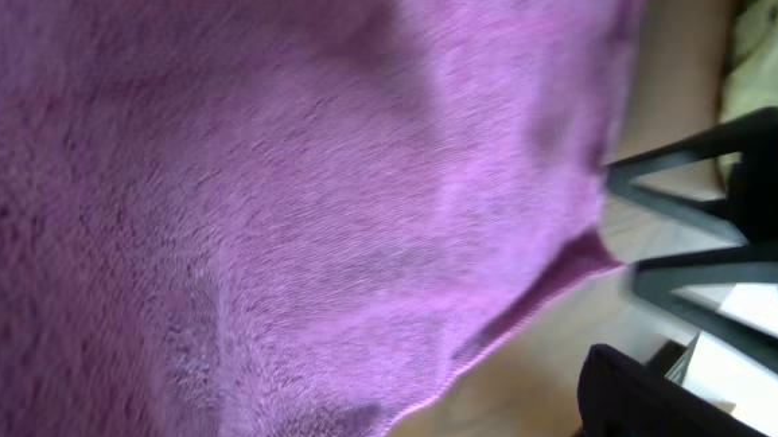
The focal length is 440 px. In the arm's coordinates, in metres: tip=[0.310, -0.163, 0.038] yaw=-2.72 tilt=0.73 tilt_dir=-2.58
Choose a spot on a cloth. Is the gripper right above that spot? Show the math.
Cloth: at (277, 151)
Going straight down, the gripper lands at: (268, 277)
Gap right in the picture ≈ 0.005 m
Gap up in the picture ≈ 0.038 m
Picture right, in the arm's axes = (cos(yaw), sin(yaw)) = (cos(-2.72), sin(-2.72)) = (-0.912, -0.409)
Picture up, in the arm's axes = (-sin(yaw), cos(yaw)) = (0.409, -0.912)
Move = gap right × picture right + gap up × picture up = 0.005 × (-0.912, -0.409) + 0.038 × (0.409, -0.912) = (0.011, -0.037) m
Goal = tip + move = (0.310, -0.163) + (0.011, -0.037) = (0.321, -0.200) m
Length of the move = √(0.011² + (-0.037)²) = 0.039 m
Lined up (within 0.02 m)? 0.039 ≥ 0.02, so no
